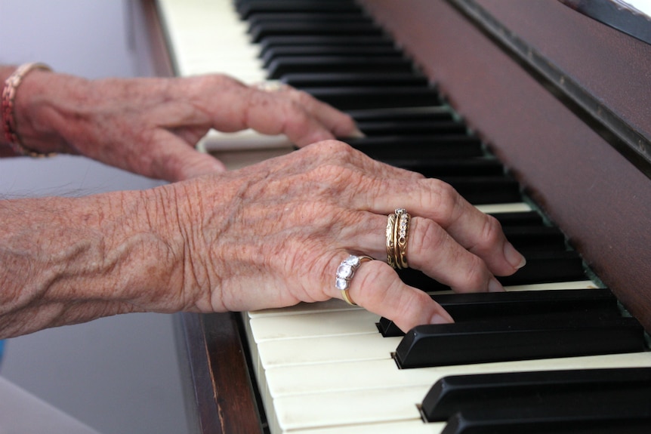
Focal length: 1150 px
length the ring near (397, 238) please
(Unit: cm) 2.2 centimeters.
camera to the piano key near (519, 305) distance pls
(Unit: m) 0.429 meters.
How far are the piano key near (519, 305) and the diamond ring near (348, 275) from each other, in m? 0.066 meters.
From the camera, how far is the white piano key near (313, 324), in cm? 43.3 centimeters.
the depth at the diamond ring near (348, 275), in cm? 41.9 centimeters.
